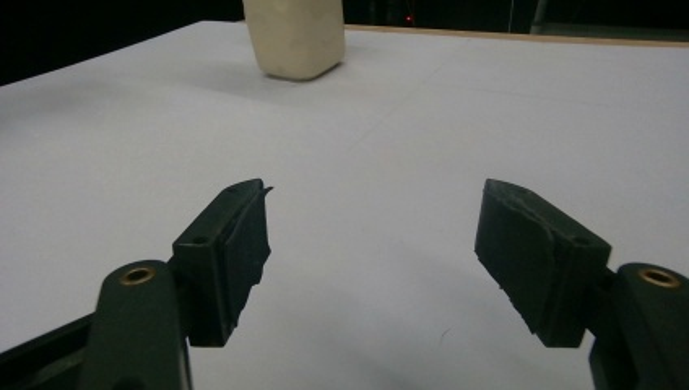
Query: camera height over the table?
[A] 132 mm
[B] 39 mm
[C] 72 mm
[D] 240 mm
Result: A
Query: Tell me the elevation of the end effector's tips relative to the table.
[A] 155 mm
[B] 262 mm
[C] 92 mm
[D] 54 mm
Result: D
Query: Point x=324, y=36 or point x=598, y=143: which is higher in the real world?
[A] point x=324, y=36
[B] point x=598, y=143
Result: A
